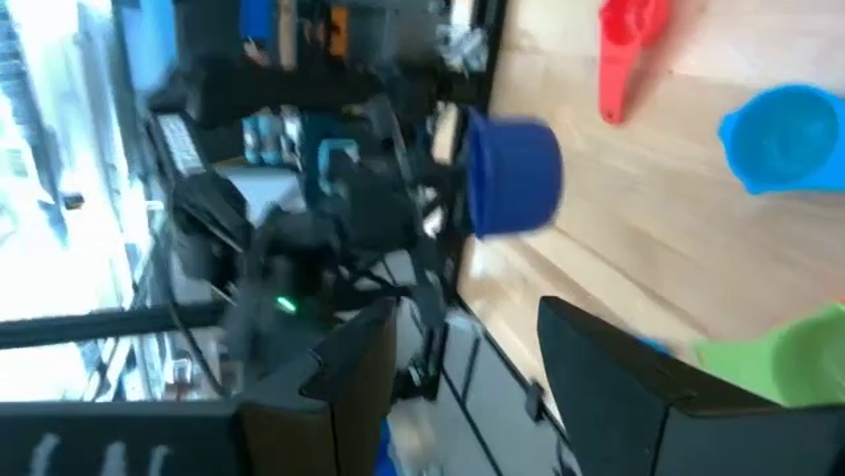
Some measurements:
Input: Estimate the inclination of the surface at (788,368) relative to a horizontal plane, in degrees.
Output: ~71 degrees
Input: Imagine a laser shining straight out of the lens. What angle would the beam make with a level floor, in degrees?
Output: ~22 degrees
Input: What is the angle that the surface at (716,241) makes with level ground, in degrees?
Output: ~0 degrees
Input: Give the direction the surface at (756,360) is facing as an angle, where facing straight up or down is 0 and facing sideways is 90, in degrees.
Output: ~12 degrees
